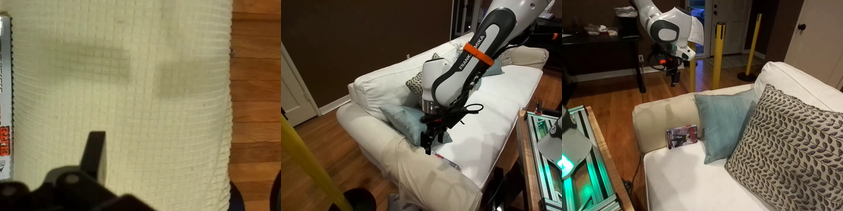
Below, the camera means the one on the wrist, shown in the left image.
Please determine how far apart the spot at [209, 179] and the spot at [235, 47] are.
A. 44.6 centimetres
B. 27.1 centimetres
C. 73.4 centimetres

C

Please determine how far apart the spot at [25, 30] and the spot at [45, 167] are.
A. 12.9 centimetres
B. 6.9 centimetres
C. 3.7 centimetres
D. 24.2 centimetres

A

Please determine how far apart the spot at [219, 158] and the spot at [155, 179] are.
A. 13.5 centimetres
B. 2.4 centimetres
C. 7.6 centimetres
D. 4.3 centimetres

C

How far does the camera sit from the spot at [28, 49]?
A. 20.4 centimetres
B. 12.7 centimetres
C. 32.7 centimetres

C

